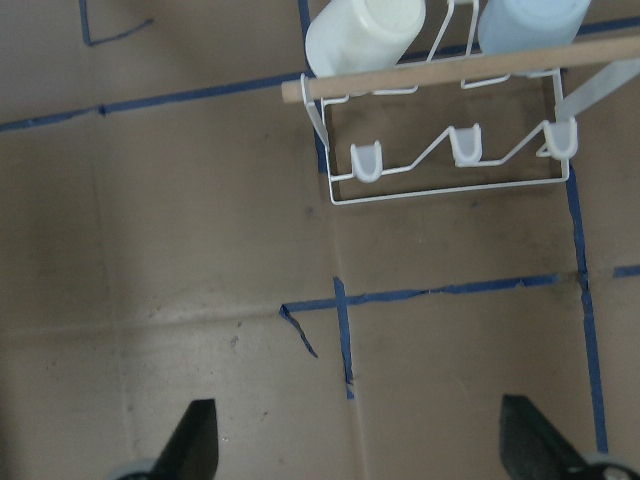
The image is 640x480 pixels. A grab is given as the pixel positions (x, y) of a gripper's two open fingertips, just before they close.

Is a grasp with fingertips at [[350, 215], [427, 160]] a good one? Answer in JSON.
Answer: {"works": false, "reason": "slips"}

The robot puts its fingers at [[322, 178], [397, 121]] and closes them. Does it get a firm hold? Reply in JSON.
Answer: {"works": true}

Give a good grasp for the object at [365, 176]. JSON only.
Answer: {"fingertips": [[339, 172], [396, 162]]}

